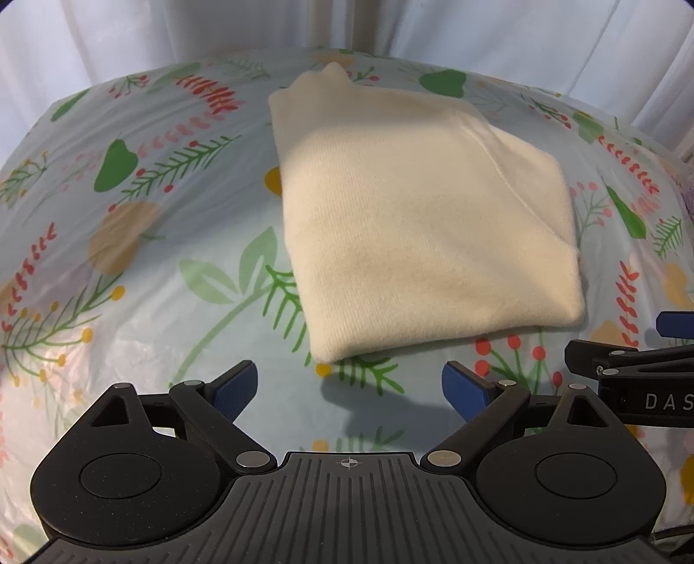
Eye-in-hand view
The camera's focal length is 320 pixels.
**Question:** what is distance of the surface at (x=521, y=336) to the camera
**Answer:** 213 mm.

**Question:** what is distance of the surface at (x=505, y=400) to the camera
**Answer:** 84 mm.

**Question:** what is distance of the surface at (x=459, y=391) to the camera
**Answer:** 121 mm.

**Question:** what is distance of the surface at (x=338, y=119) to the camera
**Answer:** 243 mm.

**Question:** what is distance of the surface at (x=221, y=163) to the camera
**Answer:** 268 mm.

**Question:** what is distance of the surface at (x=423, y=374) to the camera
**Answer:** 199 mm.

